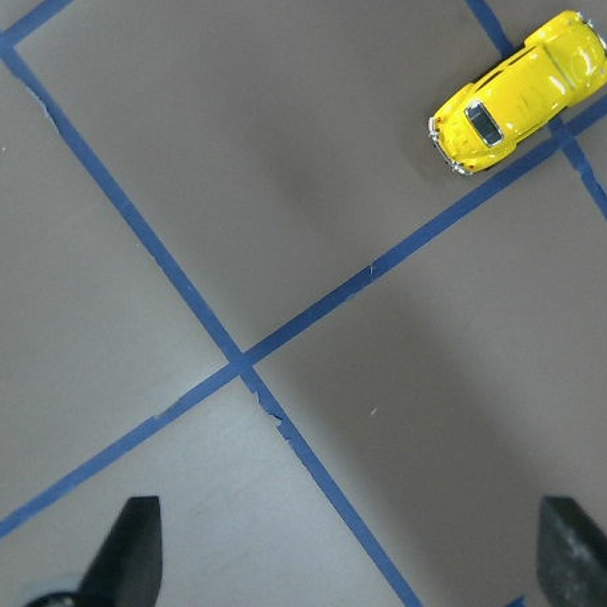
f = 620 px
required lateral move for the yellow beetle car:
right
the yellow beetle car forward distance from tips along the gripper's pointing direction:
22.3 cm
